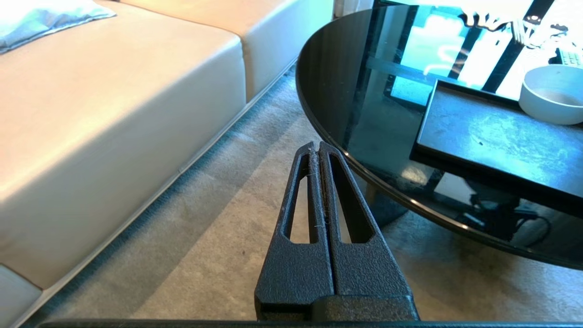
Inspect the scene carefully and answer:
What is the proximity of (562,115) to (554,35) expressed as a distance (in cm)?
47.8

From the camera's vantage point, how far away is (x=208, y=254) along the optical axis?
2.787 feet

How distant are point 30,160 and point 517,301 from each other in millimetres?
1155

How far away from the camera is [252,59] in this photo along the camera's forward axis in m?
1.005

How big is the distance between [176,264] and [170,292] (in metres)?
0.078

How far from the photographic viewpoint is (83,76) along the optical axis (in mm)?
695

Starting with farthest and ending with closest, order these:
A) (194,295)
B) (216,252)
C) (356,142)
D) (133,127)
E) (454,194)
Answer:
1. (216,252)
2. (194,295)
3. (133,127)
4. (356,142)
5. (454,194)

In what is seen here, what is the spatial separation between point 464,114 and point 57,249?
0.881 meters

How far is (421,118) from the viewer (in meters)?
0.599

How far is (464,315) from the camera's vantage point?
0.754 meters

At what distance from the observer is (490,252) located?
0.869m

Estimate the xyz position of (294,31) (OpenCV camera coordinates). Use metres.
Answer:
(0.012, -0.565, 1.200)

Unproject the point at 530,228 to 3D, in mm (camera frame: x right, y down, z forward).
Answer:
(350, 83, 431)

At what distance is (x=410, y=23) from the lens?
2.991 ft

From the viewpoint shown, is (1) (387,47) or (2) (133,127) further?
(1) (387,47)

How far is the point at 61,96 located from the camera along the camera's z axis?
643 millimetres

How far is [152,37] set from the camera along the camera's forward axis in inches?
33.35

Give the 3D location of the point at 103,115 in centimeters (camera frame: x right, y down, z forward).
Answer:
(-39.0, -11.5, 61.1)

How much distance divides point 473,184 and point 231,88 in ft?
2.446

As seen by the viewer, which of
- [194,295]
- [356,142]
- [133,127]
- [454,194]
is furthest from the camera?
[194,295]

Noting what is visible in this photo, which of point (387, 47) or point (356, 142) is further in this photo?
point (387, 47)

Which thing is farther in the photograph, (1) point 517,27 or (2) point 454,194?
(1) point 517,27

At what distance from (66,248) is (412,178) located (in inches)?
27.89
